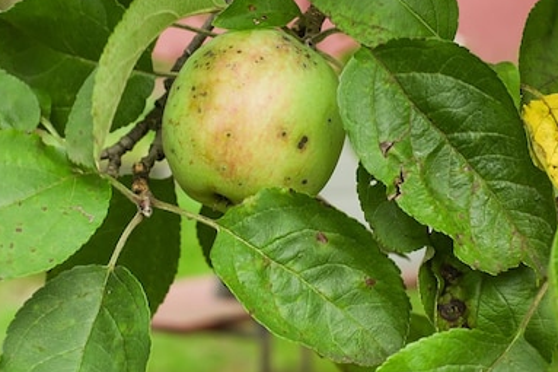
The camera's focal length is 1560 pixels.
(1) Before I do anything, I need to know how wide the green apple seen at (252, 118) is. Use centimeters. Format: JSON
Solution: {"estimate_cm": 6.8}
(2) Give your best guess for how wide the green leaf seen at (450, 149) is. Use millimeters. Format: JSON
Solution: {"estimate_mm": 54}
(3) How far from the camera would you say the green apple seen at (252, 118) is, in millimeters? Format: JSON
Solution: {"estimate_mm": 598}
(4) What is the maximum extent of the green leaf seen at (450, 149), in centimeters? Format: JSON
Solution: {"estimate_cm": 9.9}
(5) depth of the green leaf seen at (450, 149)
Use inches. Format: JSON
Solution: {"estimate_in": 22.1}
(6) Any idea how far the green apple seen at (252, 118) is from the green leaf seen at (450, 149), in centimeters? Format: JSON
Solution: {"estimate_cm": 8.1}
